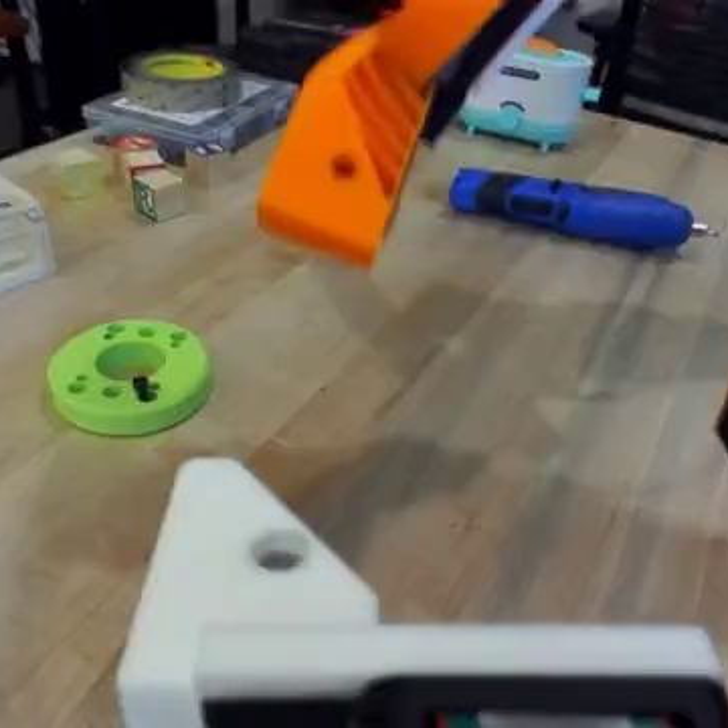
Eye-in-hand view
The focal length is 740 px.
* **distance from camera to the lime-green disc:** 39.1 centimeters
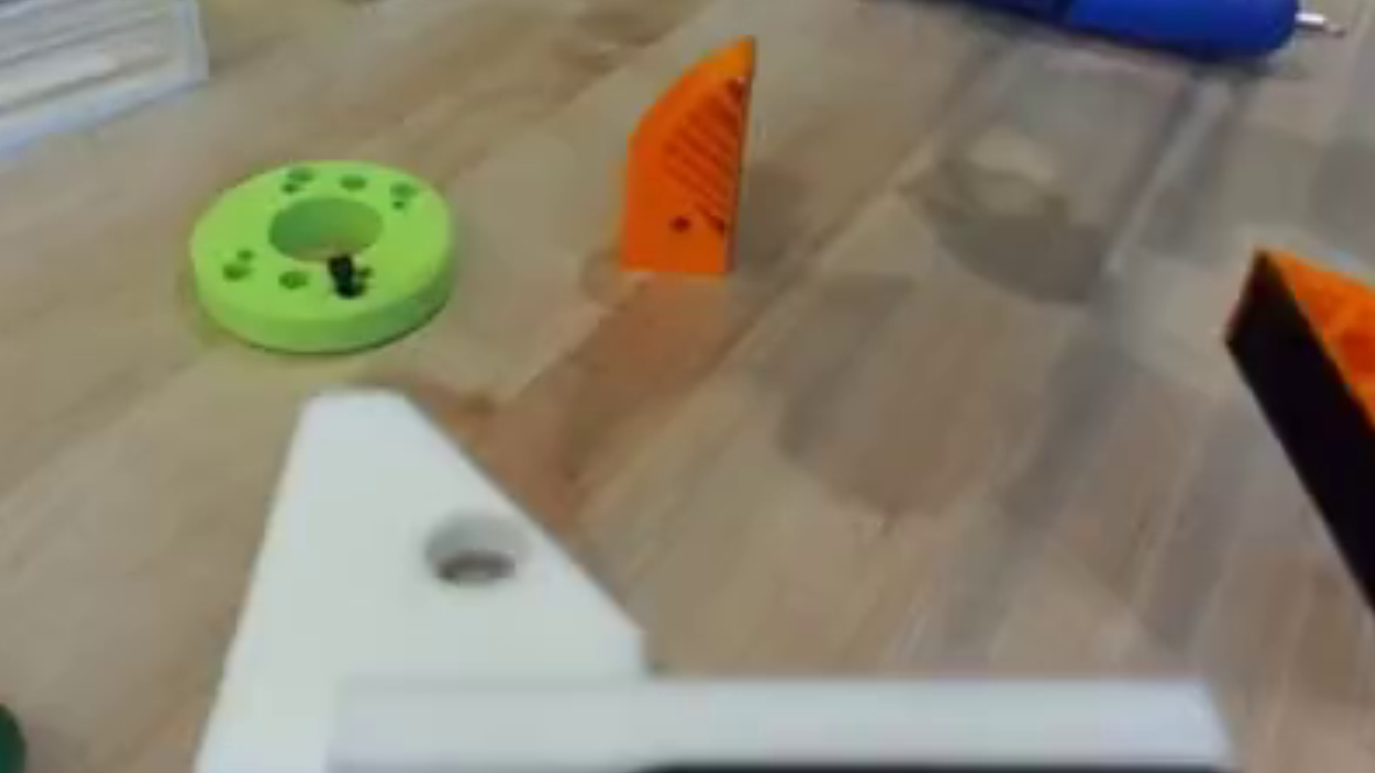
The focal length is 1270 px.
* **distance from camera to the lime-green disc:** 44.8 centimeters
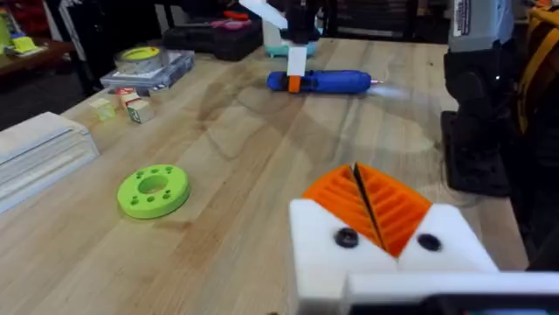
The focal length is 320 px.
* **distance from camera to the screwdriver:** 61.3 centimeters
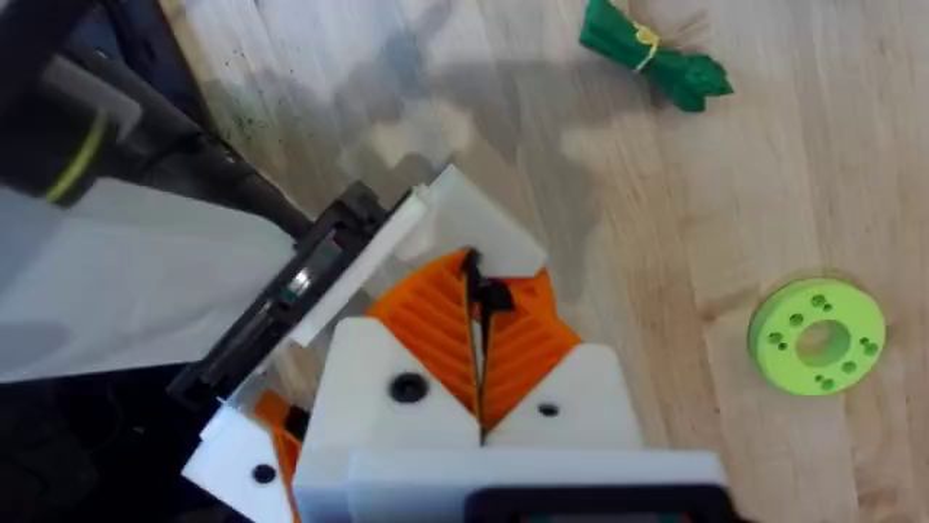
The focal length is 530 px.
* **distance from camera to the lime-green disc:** 39.5 centimeters
